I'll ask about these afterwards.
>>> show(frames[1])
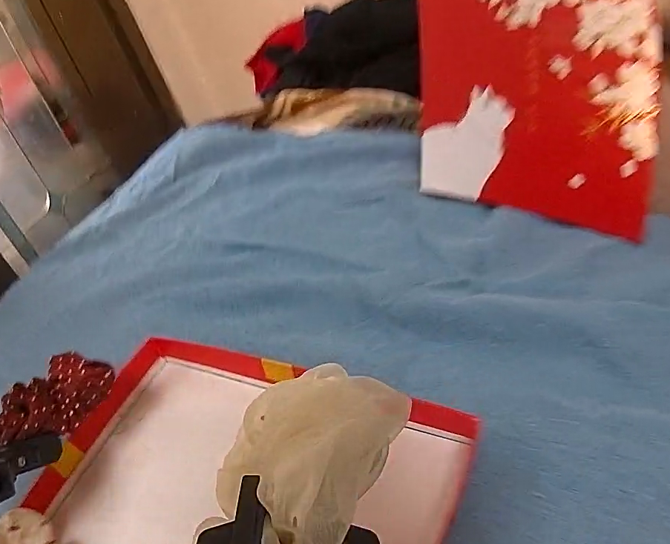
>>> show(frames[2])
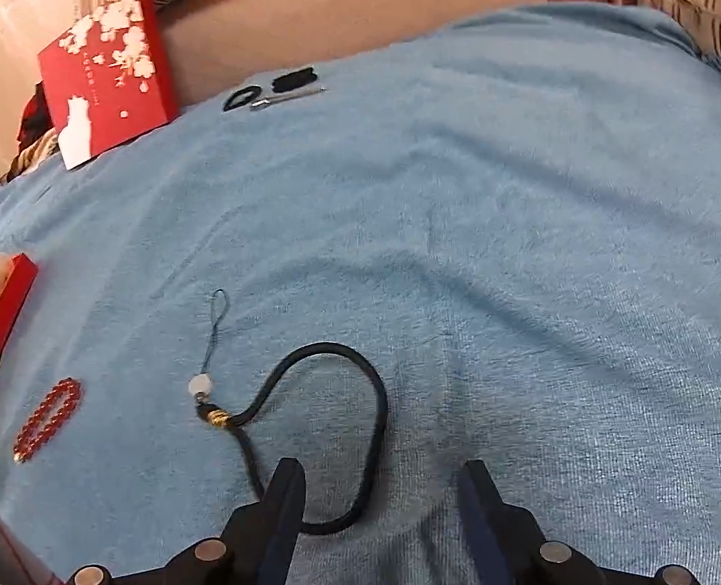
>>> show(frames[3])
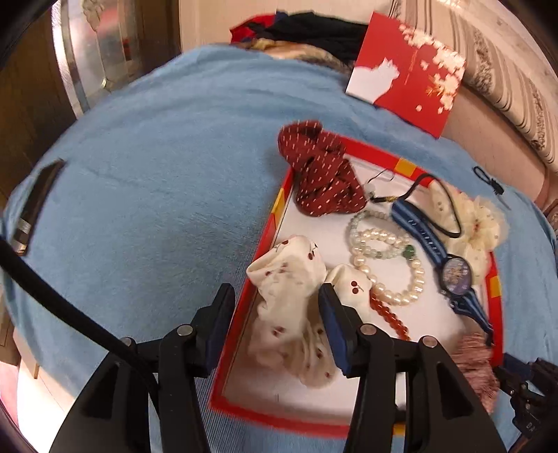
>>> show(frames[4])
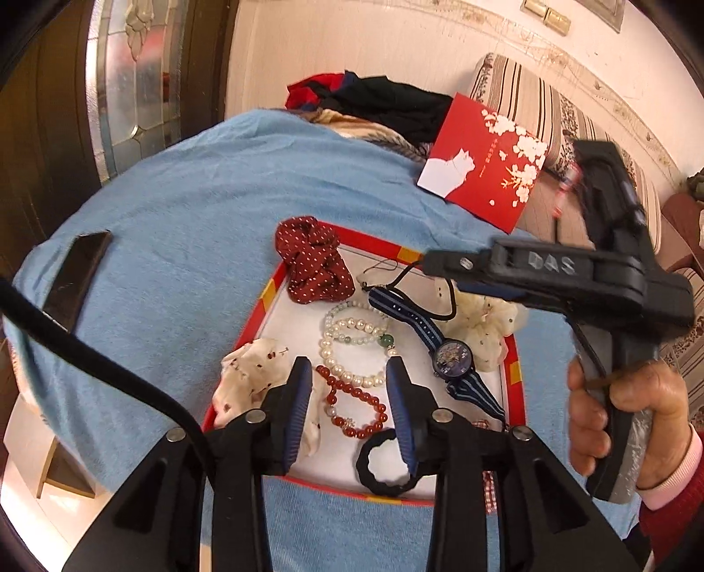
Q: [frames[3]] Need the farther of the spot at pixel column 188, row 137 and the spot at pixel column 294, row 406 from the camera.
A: spot at pixel column 188, row 137
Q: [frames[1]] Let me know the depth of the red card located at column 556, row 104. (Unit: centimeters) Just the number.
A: 36.2
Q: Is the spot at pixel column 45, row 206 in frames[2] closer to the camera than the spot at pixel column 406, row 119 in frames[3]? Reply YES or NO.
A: NO
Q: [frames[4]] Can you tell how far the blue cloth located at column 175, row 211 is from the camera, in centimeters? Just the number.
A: 29.8
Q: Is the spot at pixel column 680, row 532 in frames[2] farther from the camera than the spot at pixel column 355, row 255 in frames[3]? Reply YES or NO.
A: NO
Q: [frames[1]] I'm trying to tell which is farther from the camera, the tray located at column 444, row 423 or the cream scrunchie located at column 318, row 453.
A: tray
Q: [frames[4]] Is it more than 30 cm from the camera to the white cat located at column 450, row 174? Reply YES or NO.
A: YES
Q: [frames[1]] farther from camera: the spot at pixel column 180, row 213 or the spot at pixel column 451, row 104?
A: spot at pixel column 180, row 213
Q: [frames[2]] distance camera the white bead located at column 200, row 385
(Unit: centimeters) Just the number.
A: 20.3
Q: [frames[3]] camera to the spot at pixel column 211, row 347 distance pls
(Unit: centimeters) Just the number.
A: 7.2
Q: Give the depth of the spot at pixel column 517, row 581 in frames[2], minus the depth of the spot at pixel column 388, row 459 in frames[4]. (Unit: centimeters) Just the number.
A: -11.9
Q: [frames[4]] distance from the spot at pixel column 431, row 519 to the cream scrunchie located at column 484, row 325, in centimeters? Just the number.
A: 19.5
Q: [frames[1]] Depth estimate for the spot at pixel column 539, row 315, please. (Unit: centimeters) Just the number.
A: 30.1
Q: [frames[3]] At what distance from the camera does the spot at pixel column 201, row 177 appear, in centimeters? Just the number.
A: 18.3
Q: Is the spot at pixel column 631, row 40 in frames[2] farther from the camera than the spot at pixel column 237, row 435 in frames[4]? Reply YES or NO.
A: YES
